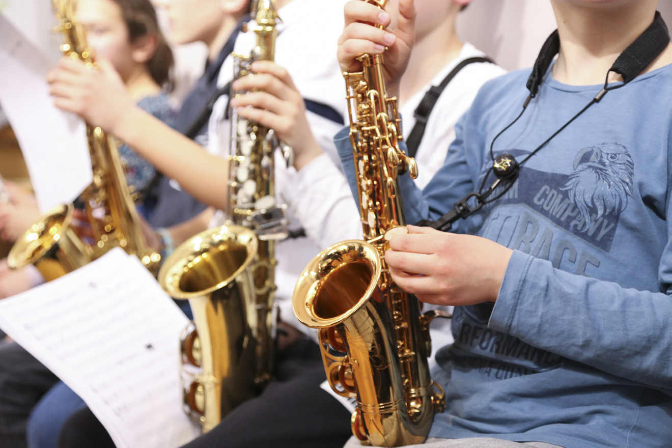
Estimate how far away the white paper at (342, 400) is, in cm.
210.4
